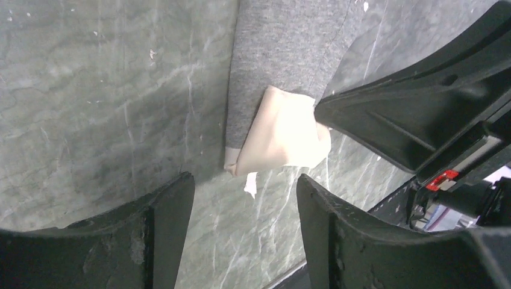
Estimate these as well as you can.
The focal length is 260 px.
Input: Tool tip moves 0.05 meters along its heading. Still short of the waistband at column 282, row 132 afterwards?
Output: no
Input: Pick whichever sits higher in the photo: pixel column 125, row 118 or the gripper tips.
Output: pixel column 125, row 118
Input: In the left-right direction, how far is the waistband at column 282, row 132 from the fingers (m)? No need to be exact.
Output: 0.02 meters right
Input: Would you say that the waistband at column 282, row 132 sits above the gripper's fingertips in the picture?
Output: yes
